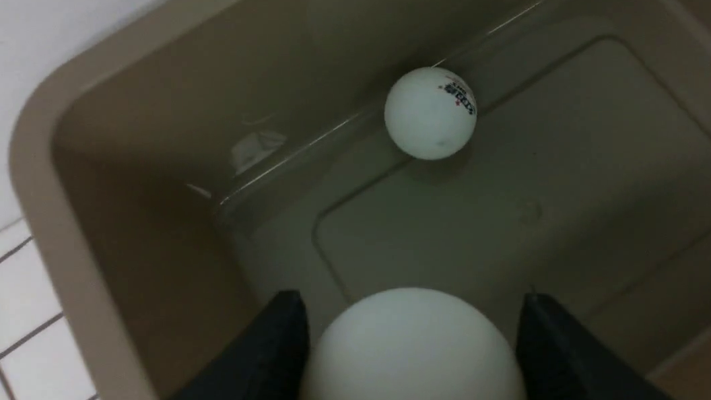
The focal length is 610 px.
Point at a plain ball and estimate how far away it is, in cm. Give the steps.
Pixel: (431, 108)
Endpoints: (384, 113), (477, 113)
Span in the image = 477 - 384 = 93 px
Actual span ≈ 4.0 cm
Distance = focal length * actual span / span in the image = 610 * 4.0 / 93 = 26.2 cm
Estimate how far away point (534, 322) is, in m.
0.105
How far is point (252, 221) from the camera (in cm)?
27.8
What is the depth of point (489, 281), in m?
0.265
